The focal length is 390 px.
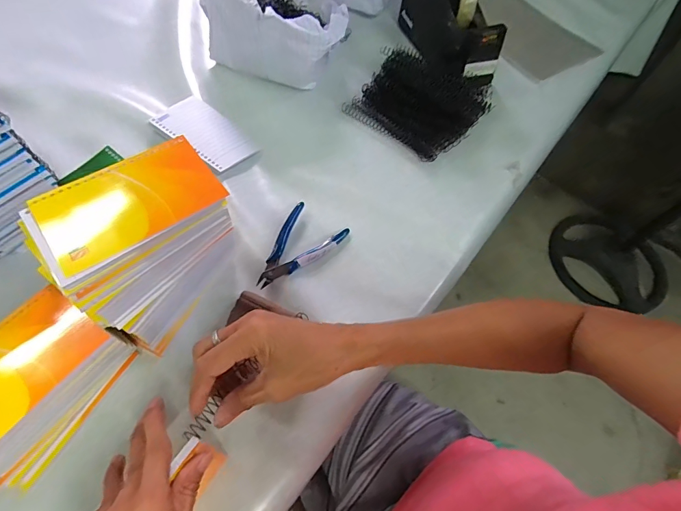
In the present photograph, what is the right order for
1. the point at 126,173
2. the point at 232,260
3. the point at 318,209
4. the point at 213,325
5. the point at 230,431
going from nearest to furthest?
the point at 126,173 → the point at 230,431 → the point at 213,325 → the point at 232,260 → the point at 318,209

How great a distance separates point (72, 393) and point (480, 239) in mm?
456

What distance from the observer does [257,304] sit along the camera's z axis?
0.399 meters

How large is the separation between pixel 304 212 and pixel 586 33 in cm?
67.8

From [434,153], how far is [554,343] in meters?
0.310

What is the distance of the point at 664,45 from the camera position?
121.8 cm

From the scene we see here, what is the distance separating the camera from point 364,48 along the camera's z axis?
2.151 ft

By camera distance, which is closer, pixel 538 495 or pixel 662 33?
pixel 538 495

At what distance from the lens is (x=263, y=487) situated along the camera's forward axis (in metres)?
0.338

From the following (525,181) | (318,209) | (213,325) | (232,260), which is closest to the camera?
(213,325)

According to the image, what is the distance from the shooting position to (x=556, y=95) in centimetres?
59.8

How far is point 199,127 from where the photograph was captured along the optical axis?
19.75 inches

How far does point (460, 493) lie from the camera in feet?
1.202

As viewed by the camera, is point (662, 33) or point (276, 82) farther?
point (662, 33)

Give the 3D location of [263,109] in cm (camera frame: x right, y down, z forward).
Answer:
(-11.8, -21.9, 57.6)

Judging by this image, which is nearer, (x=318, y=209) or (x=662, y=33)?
(x=318, y=209)

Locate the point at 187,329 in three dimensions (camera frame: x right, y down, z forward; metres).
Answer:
(-0.158, 0.077, 0.392)

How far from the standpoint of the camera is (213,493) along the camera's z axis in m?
0.329

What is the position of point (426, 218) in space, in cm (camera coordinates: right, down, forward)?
(11.0, -4.7, 50.3)

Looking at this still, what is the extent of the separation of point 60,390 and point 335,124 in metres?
0.459

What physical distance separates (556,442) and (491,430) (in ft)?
0.583

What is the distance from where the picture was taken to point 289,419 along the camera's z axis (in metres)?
0.354

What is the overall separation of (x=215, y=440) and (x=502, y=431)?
3.695 feet
